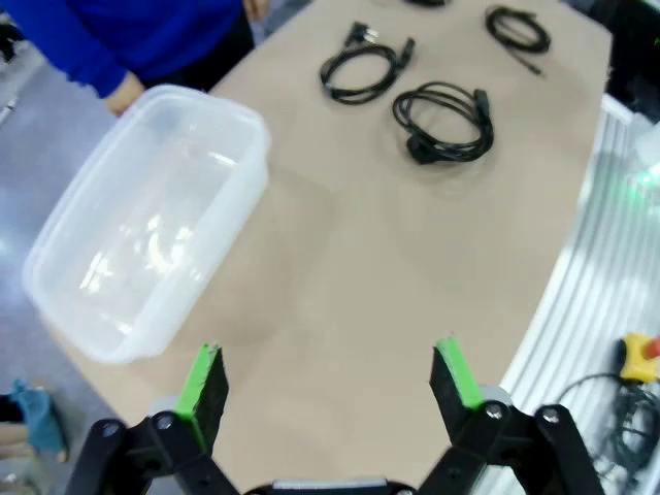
**Question:** Any idea how far point (66, 153) is from point (190, 54), in cm?
**Answer:** around 165.7 cm

**Question:** I'm trying to tell which is farther from the camera, point (520, 109) or point (66, 153).
**Answer:** point (66, 153)

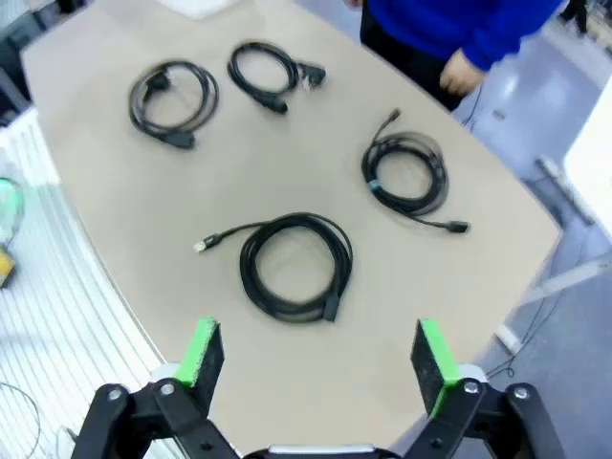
**Question:** Any idea how far point (156, 202) is from point (530, 70), in cm?
**Answer:** around 257.5 cm

**Question:** I'm trying to tell which is farther from the camera, point (126, 65) or point (548, 286).
**Answer:** point (548, 286)

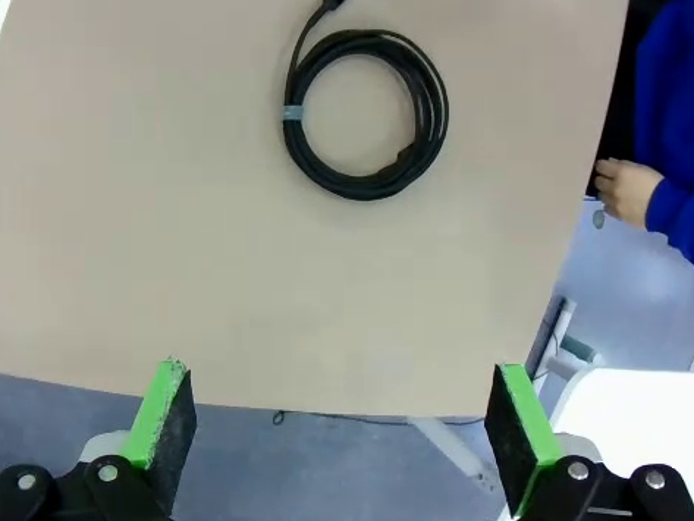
**Question:** Any idea how far point (298, 251) is from point (327, 66), in cm?
**Answer:** around 15.2 cm

**Question:** I'm trying to tell which is farther from the camera, point (154, 463) or point (206, 35).
**Answer:** point (206, 35)

